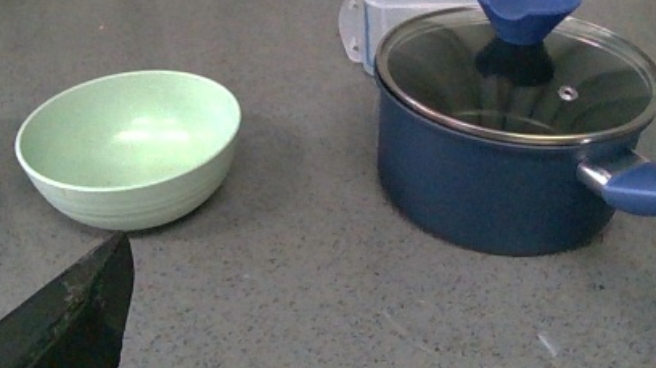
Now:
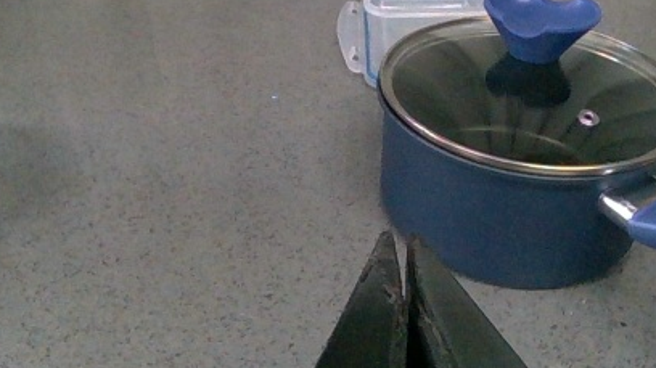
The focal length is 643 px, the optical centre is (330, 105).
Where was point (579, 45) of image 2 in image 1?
[564, 32]
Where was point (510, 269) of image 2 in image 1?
[496, 236]
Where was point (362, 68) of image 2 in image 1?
[362, 58]
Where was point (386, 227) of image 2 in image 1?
[382, 200]
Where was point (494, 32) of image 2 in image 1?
[484, 19]
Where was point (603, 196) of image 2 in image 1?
[581, 165]
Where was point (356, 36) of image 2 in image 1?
[356, 28]
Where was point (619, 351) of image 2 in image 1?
[597, 310]
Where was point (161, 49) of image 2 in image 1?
[170, 39]
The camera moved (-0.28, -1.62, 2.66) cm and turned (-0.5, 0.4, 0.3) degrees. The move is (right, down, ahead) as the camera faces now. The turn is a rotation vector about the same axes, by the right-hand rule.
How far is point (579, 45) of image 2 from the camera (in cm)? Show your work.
In image 1: (564, 32)
Lens distortion: small
Corrected for the turn = (564, 32) rotated by (0.5, -0.4, -0.3) degrees = (559, 25)
Shift in x = 559 - 579 = -20 px
Pixels from centre = 559 - 330 = 229 px
Depth = (focal length * move right - pixels from centre * move ahead) / shift = (643 * (-0.28) - 229 * 2.66) / (-20) = (-180.04 - 609.14) / (-20) = -789.18 / (-20) = 39.5 cm
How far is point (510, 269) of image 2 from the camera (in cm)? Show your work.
In image 1: (496, 236)
Lens distortion: small
Corrected for the turn = (496, 236) rotated by (0.5, -0.4, -0.3) degrees = (492, 229)
Shift in y = 229 - 269 = -40 px
Pixels from centre = 229 - 105 = 124 px
Depth = (focal length * move down - pixels from centre * move ahead) / shift = (643 * (-1.62) - 124 * 2.66) / (-40) = (-1041.66 - 329.84) / (-40) = -1371.5 / (-40) = 34.3 cm
